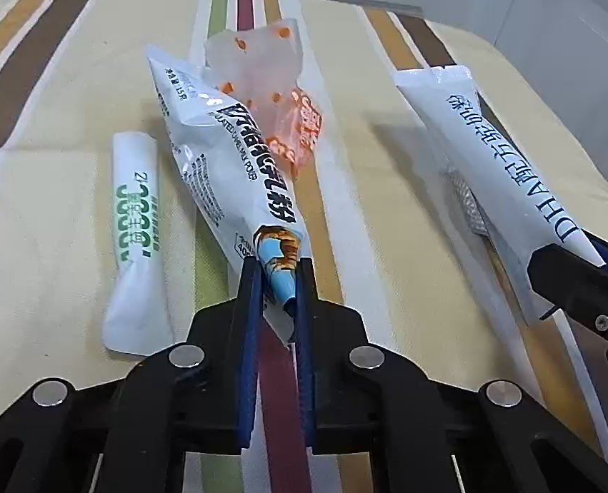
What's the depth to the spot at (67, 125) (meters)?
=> 0.185
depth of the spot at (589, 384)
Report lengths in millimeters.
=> 159
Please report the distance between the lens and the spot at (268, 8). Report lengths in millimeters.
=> 301
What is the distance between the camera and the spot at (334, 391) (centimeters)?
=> 7.8
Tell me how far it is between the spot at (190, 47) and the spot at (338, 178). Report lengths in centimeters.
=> 13.3
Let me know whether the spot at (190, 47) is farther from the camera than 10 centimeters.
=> Yes
